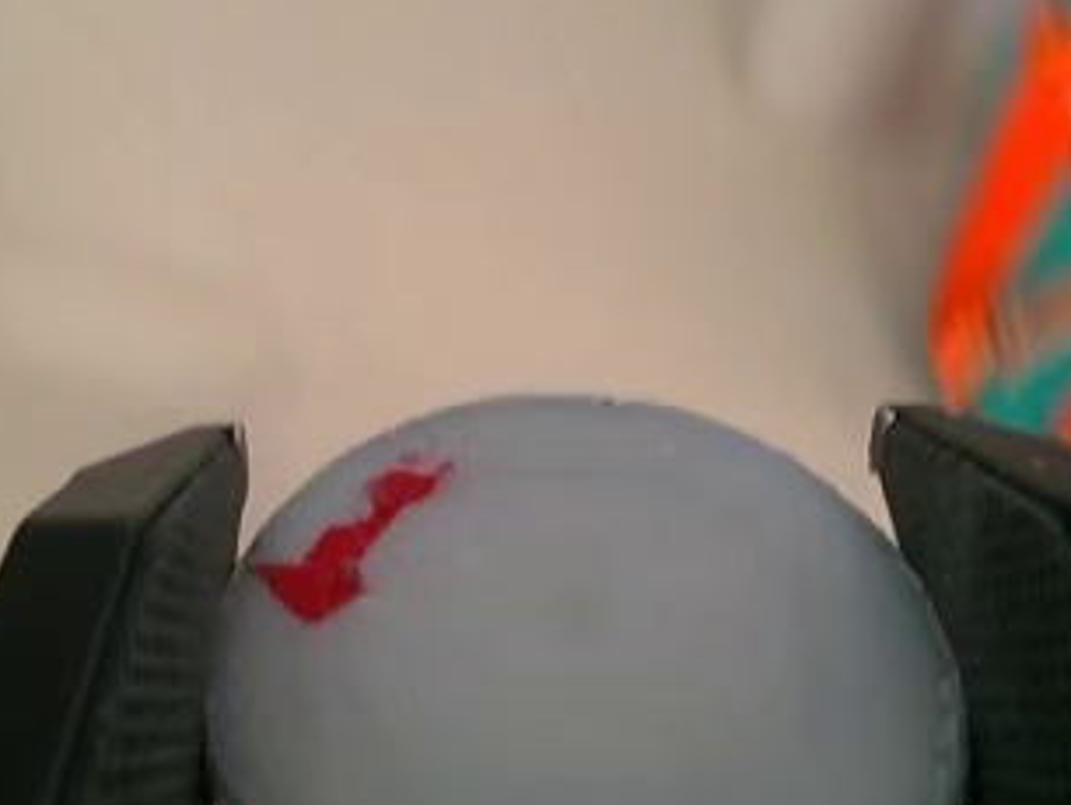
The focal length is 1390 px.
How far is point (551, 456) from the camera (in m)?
0.098
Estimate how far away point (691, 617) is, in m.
0.086
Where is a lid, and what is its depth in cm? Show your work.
Pixel: (582, 719)
Endpoints: (208, 743), (964, 743)
Size in the image = 964 - 208 = 756 px
Real size ≈ 4.5 cm
Distance = focal length * real size / size in the image = 1390 * 4.5 / 756 = 8.3 cm
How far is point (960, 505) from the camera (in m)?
0.090
